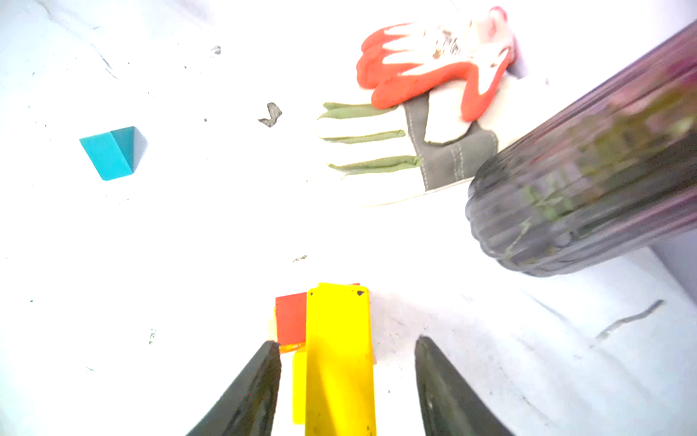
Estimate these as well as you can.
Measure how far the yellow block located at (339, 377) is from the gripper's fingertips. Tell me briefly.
The fingertips are 0.6 inches from the yellow block located at (339, 377).
